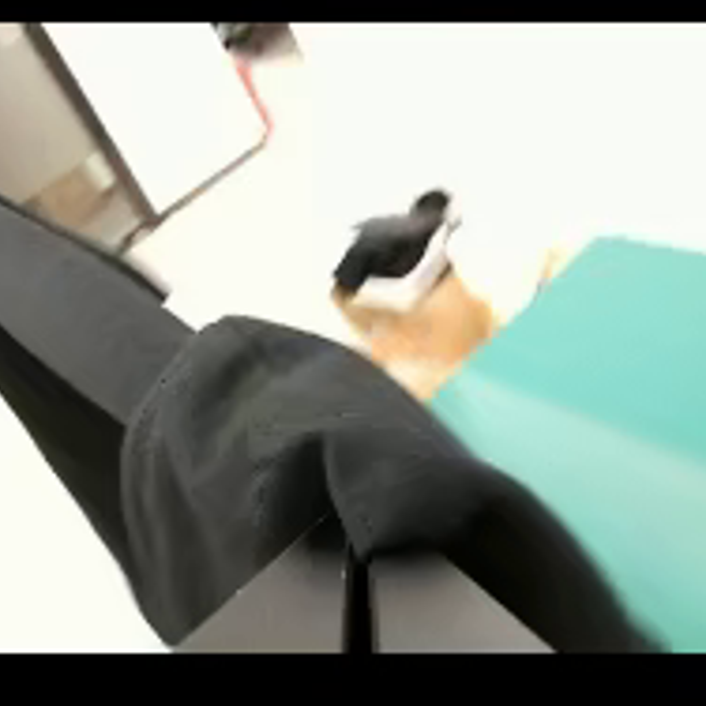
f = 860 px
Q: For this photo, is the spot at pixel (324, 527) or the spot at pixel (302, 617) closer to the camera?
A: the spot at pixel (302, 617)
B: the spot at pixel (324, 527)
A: A: the spot at pixel (302, 617)
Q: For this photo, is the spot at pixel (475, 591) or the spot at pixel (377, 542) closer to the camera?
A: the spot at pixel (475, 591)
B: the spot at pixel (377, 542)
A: A: the spot at pixel (475, 591)
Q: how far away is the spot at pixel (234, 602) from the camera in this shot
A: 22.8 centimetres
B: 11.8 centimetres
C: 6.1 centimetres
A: B: 11.8 centimetres
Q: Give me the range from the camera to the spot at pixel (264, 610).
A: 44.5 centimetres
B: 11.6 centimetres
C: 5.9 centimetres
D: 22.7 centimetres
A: B: 11.6 centimetres
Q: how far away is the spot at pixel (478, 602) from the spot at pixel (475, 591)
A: 0.5 centimetres
